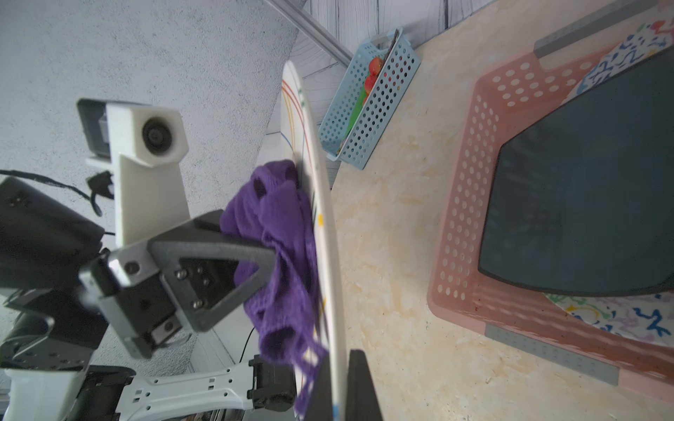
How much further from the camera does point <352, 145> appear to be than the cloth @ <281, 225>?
Just about 16.6 inches.
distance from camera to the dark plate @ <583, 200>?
About 8.0 inches from the camera.
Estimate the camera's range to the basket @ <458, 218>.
Depth: 11.8 inches.
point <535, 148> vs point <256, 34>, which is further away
point <256, 34>
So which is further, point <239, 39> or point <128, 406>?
That's point <239, 39>.
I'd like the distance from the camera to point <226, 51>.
Roughly 21.4 inches.
